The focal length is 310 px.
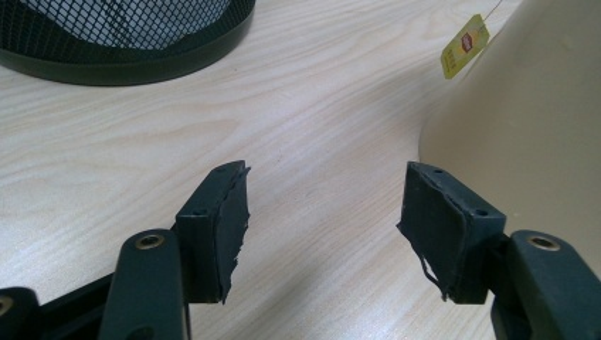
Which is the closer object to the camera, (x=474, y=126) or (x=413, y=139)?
(x=474, y=126)

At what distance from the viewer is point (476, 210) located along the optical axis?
7.2 centimetres

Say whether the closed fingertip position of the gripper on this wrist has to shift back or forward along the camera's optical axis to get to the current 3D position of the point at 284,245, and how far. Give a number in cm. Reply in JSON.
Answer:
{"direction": "forward", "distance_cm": 3.4}

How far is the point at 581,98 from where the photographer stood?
0.107 metres

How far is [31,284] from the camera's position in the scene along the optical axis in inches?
4.61

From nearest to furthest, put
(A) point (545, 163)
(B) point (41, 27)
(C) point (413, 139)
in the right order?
1. (A) point (545, 163)
2. (B) point (41, 27)
3. (C) point (413, 139)

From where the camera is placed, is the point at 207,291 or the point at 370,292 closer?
the point at 207,291

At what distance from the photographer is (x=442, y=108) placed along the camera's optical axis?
18.8cm

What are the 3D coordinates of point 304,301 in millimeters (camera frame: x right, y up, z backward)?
(1, -58, -136)

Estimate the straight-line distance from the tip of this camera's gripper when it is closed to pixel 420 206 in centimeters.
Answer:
3.5

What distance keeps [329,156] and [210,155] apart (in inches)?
2.65

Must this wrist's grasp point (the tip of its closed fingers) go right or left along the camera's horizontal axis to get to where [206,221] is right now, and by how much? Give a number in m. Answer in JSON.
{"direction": "left", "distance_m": 0.031}

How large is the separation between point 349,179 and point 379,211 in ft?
0.080

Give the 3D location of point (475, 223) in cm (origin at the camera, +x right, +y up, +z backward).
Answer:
(3.9, -1.2, -6.9)

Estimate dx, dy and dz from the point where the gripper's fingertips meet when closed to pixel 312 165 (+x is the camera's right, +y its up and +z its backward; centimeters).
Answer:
(-0.3, 1.0, -6.2)

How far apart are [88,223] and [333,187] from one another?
11.8 centimetres

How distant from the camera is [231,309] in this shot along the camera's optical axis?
12.8 cm

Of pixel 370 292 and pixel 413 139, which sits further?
pixel 413 139

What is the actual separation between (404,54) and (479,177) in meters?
0.144

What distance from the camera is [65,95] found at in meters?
0.163

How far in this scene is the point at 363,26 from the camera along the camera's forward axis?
26.5 cm

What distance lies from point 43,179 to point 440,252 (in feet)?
0.541

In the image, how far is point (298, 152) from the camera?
7.02 inches

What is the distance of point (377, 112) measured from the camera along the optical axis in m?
0.211

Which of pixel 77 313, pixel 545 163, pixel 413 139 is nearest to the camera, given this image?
pixel 77 313

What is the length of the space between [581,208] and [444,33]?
0.228m

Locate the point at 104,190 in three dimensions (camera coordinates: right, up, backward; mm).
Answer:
(-91, -9, -142)
